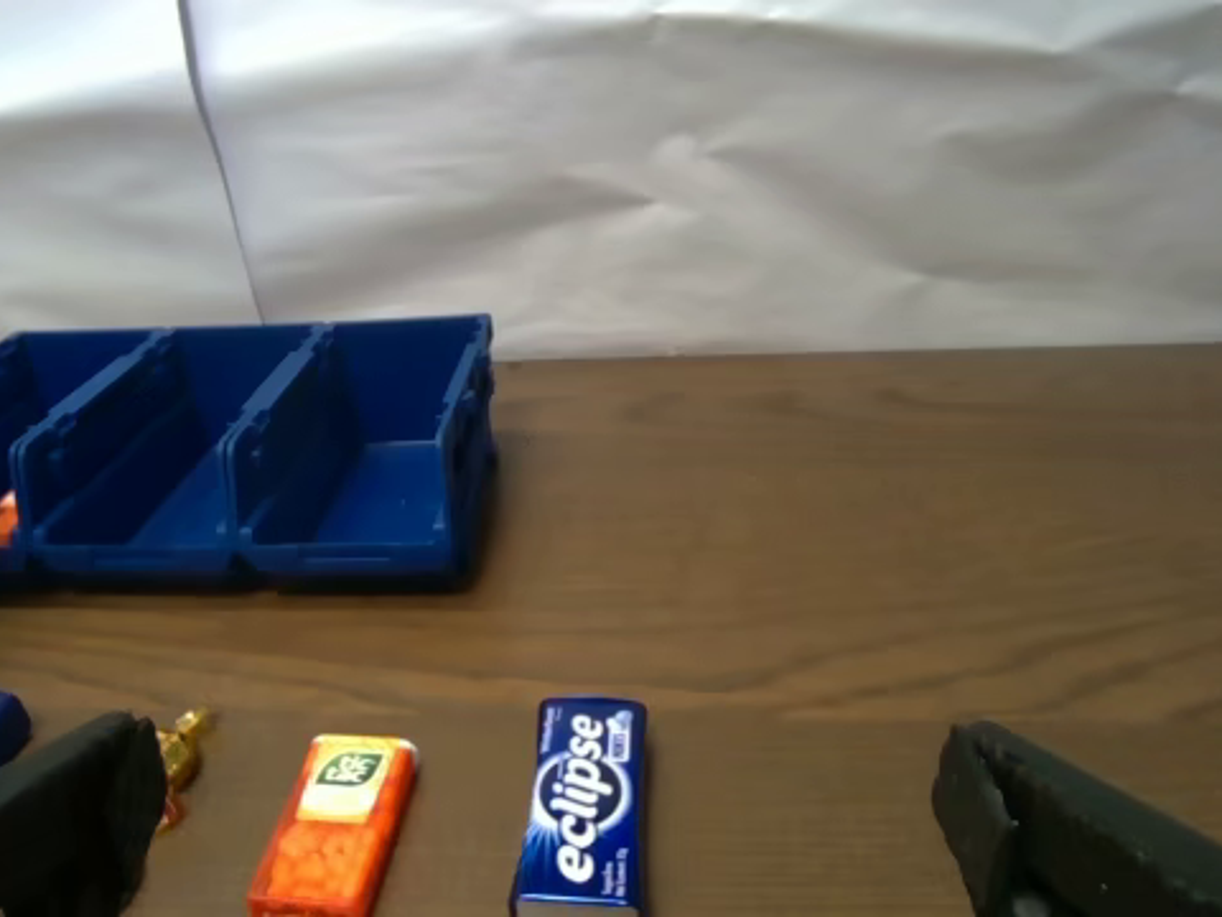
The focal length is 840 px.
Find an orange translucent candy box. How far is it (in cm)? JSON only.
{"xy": [322, 867], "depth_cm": 25.5}
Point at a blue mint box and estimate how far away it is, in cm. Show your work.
Position in the image: (581, 841)
Edge pixels: (530, 806), (642, 808)
Apparent span = √((642 − 530)² + (808 − 806)²) = 112 px
Real span ≈ 3.4 cm
Depth = focal length × real span ÷ apparent span = 840 × 3.4 ÷ 112 = 25.5 cm
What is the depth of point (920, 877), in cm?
25.6
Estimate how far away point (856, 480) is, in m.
0.454
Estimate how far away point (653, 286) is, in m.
0.553
